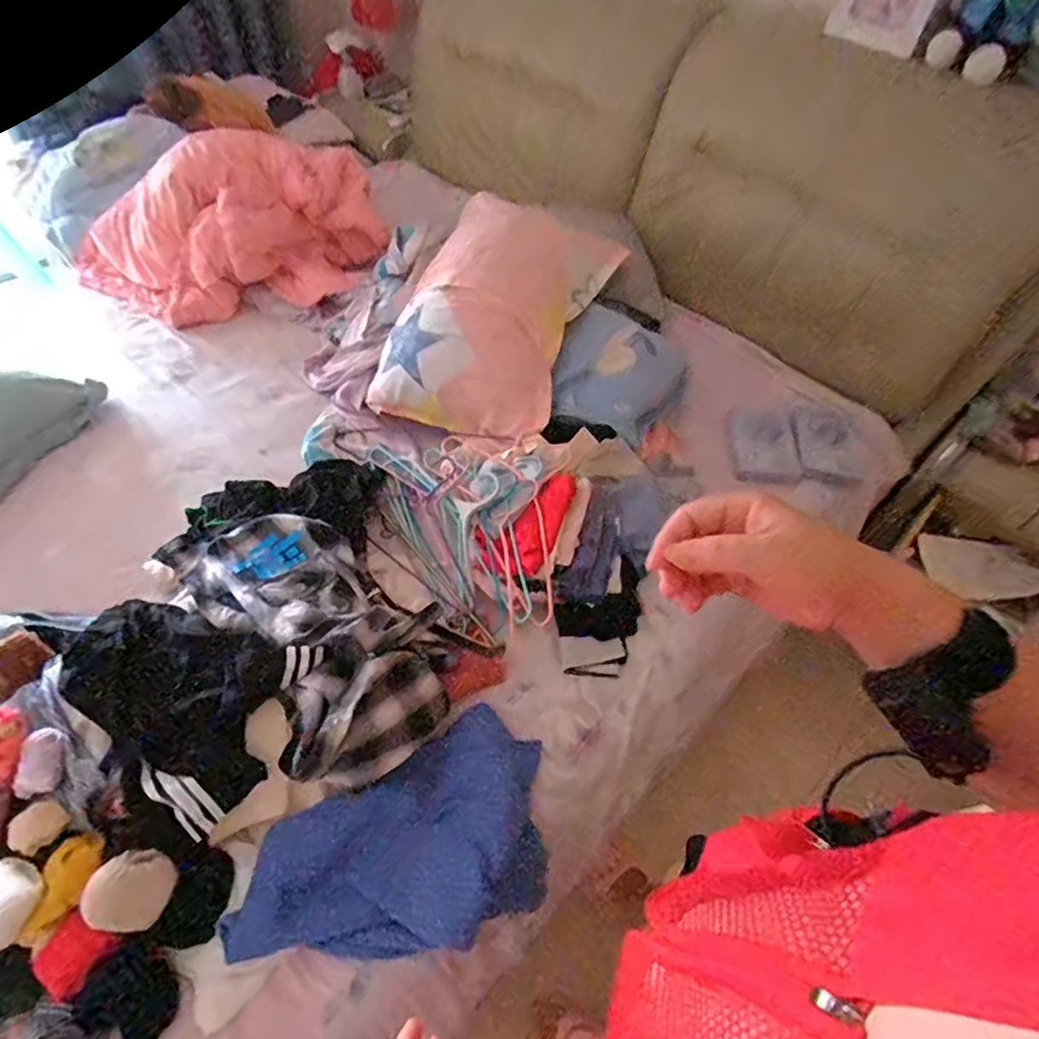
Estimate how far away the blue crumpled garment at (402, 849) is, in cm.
82.8
